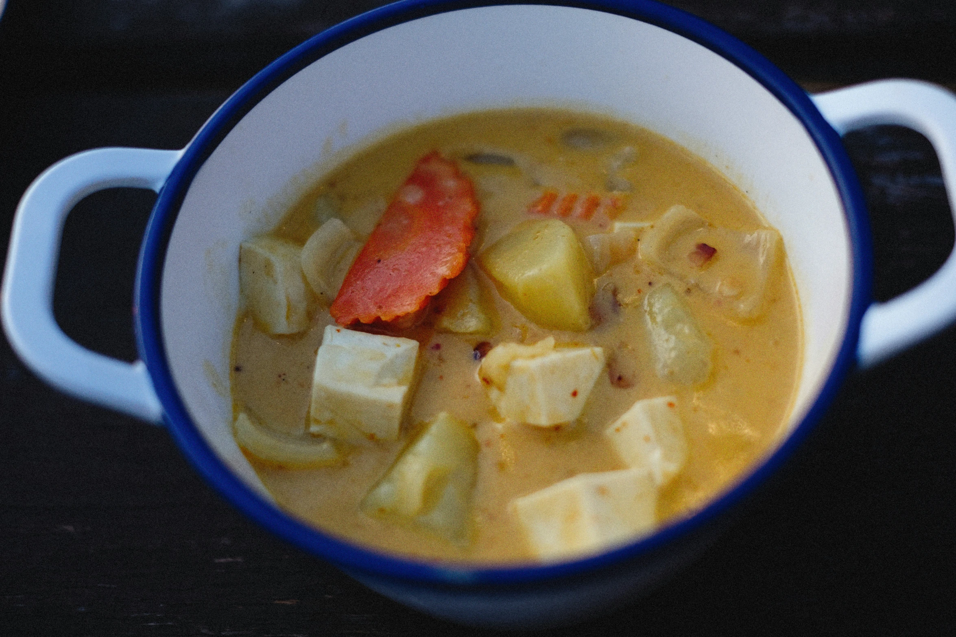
[request] Estimate how far from the lens the yellow potato cube at [431, 480] is.
[reply] ~27.1 centimetres
[request] Is the distance from the camera to the orange carrot piece at [411, 246] greater than the distance to the white tofu block at [588, 513]?
[reply] Yes
[request] Which sits further from the lens, the spot at [951, 138] or the spot at [360, 192]?
[reply] The spot at [360, 192]
[request] What is the distance between the camera and the food in bowl at [514, 338]?
[reply] ~29.5 centimetres
[request] Tell me the distance from the viewpoint to the spot at [484, 142].
[reply] ~33.7 centimetres
[request] In this picture, how far from the camera is the spot at [620, 508]?
[reply] ~25.8 centimetres
